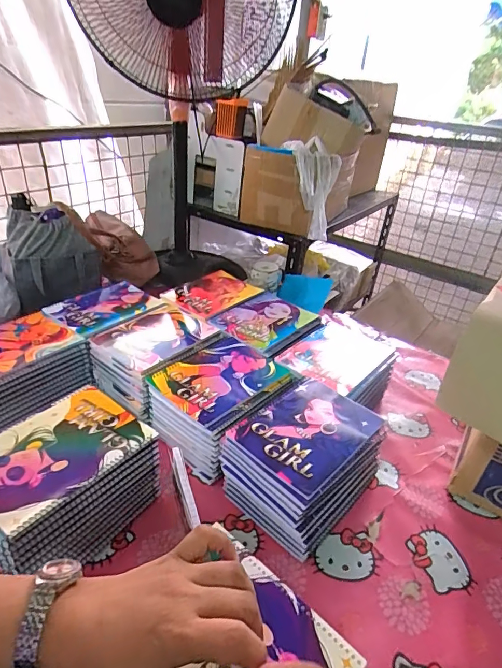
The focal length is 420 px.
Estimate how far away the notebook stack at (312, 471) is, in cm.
62.9
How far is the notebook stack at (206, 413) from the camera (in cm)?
73.1
